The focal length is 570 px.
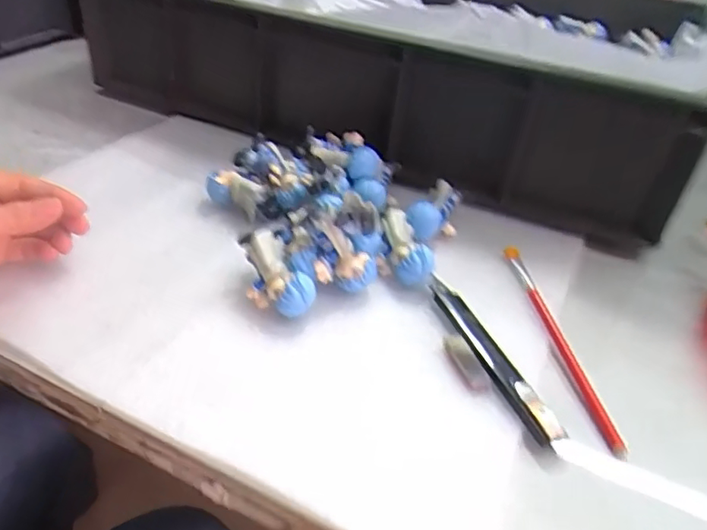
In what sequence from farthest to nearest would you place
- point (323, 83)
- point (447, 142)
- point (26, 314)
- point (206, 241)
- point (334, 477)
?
point (447, 142) → point (323, 83) → point (206, 241) → point (26, 314) → point (334, 477)

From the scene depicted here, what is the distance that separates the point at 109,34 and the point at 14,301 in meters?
0.357

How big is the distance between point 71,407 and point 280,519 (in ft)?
0.437

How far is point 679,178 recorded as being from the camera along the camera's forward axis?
1.397 feet

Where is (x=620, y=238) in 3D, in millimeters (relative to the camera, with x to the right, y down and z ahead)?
(208, -20, 460)

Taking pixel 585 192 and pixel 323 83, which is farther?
pixel 323 83

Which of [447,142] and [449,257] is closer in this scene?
[449,257]

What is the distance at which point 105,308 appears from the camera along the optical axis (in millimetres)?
343

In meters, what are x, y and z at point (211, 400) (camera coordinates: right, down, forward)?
(-0.074, 0.071, 0.290)

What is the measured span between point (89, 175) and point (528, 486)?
0.418m

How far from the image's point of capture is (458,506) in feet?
0.865

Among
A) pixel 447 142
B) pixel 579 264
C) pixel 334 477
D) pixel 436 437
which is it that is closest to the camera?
pixel 334 477

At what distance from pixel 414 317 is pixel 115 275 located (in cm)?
19.8

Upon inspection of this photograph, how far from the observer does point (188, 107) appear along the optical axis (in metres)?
0.590

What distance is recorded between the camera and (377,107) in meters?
0.512

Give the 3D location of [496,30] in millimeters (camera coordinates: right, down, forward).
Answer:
(105, -173, 434)

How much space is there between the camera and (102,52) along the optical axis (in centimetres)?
59.7

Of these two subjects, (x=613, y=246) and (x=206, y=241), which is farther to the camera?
(x=613, y=246)

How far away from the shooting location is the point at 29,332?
31.5 cm

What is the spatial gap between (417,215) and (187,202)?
18.2 cm

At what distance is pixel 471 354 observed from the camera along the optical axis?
33.4 centimetres

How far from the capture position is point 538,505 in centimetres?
27.5

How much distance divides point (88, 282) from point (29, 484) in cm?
21.8
